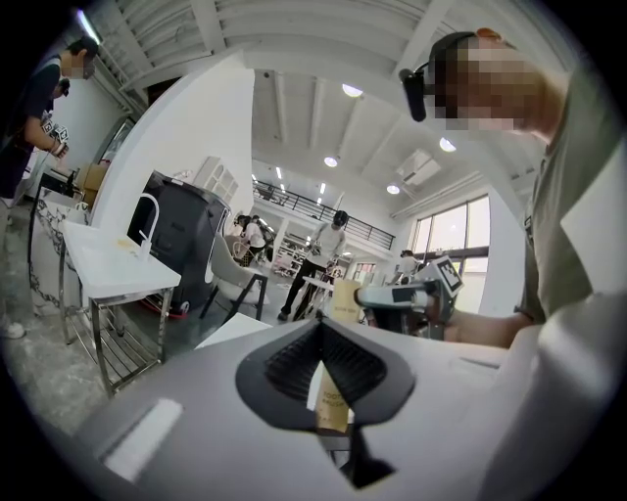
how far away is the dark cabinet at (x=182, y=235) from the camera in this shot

0.86m

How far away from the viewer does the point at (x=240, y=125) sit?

2.28m

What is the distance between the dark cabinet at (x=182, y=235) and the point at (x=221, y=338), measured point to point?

0.90m

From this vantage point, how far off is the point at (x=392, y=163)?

5.04m

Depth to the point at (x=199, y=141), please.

1.59m

